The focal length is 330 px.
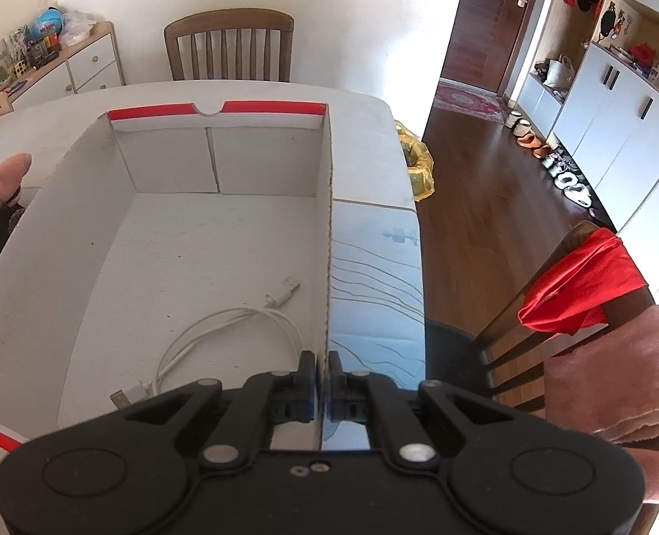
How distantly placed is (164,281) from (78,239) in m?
0.086

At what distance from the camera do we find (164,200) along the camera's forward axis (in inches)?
11.90

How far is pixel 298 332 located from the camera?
0.771ft

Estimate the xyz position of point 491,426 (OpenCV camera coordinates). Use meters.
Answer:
(0.036, 0.035, 0.061)

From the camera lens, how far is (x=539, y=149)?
1937mm

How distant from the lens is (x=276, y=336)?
234 millimetres

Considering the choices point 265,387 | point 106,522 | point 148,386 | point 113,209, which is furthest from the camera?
point 113,209

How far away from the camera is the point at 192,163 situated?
0.291 m

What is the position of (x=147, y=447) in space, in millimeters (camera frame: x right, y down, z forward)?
(-38, 36, 53)

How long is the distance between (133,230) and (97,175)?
0.065 meters

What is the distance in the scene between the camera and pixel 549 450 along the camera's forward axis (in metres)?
0.048

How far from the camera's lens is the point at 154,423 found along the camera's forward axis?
0.070 meters

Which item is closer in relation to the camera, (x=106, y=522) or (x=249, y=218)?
(x=106, y=522)

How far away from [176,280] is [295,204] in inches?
5.36

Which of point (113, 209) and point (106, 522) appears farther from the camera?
point (113, 209)

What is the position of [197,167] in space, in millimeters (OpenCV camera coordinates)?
(-128, -98, 295)

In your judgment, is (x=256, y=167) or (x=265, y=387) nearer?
(x=265, y=387)

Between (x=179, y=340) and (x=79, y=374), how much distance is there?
0.091 m

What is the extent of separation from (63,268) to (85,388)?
0.302 feet

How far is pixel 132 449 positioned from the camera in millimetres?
51

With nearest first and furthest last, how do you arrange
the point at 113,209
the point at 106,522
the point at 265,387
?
the point at 106,522, the point at 265,387, the point at 113,209

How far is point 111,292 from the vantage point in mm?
233
